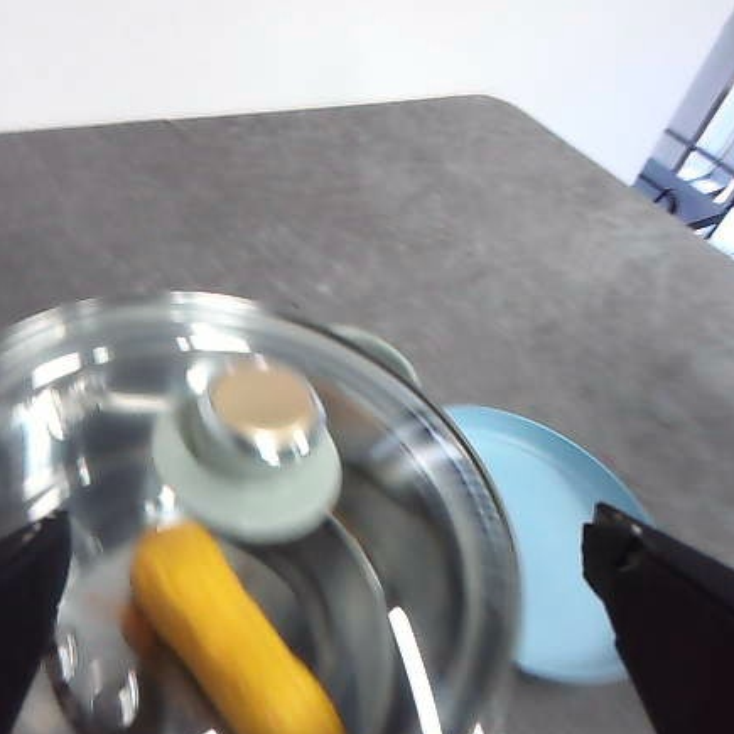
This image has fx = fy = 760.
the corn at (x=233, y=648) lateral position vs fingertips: 40 mm to the left
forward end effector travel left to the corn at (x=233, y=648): 143 mm
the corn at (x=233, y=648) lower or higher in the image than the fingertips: lower
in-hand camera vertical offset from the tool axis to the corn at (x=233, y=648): 144 mm down
